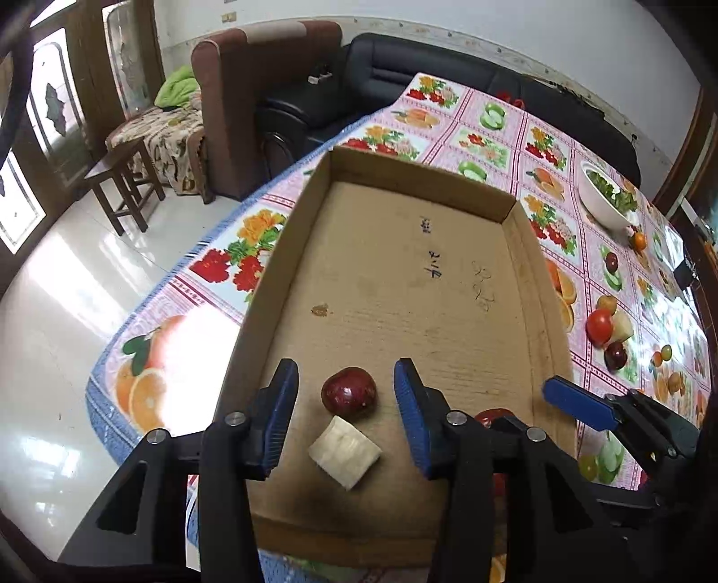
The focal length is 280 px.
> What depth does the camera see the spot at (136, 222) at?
48.5 inches
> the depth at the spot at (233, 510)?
1.7 inches
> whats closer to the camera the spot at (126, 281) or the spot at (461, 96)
the spot at (461, 96)
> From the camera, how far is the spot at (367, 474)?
5.2 inches
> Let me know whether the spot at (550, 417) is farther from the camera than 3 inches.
yep
